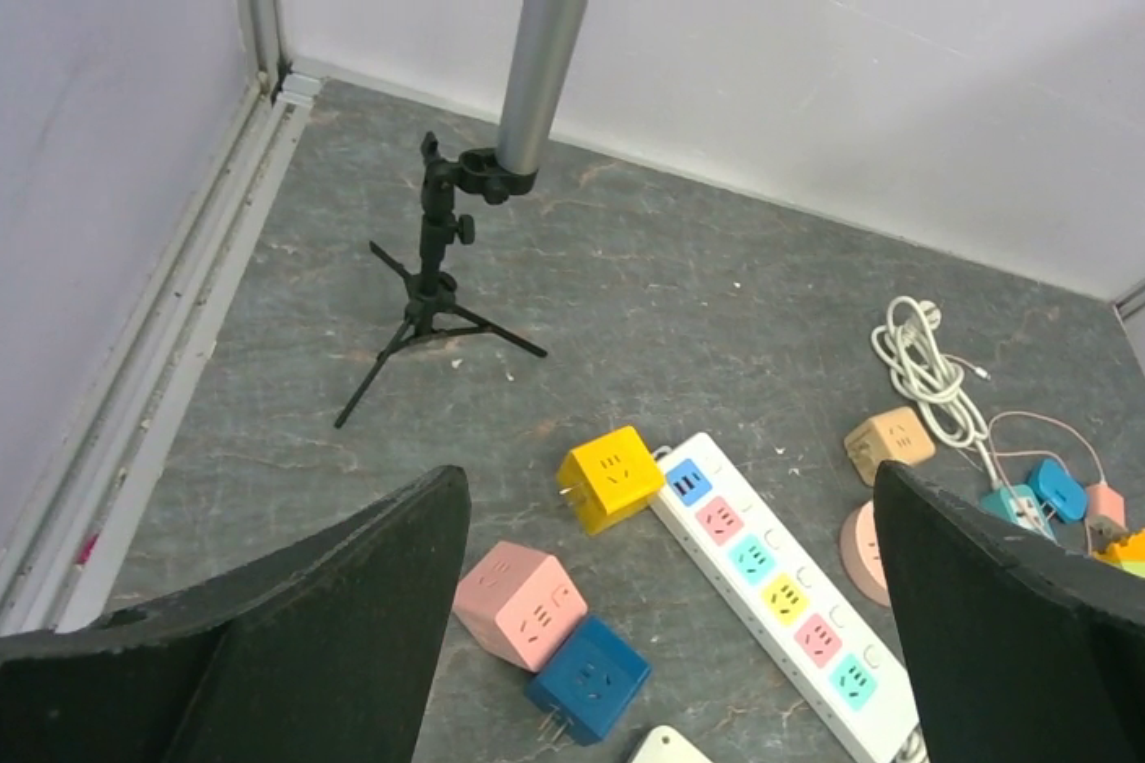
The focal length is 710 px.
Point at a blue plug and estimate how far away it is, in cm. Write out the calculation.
Location: (587, 684)
Edges: (559, 718), (625, 644)
Span in pixels = √((625 - 559)² + (718 - 644)²) = 99 px
True span ≈ 6.4 cm
Depth = focal length × true span / span in pixels = 710 × 6.4 / 99 = 45.9 cm
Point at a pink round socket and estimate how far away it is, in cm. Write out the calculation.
Location: (861, 557)
Edges: (853, 513), (869, 597)
Span in pixels = √((869 - 853)² + (597 - 513)²) = 86 px
True span ≈ 7.7 cm
Depth = focal length × true span / span in pixels = 710 × 7.7 / 86 = 63.6 cm
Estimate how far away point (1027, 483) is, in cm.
78.7
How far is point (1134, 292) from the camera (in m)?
1.050
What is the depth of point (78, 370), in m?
0.504
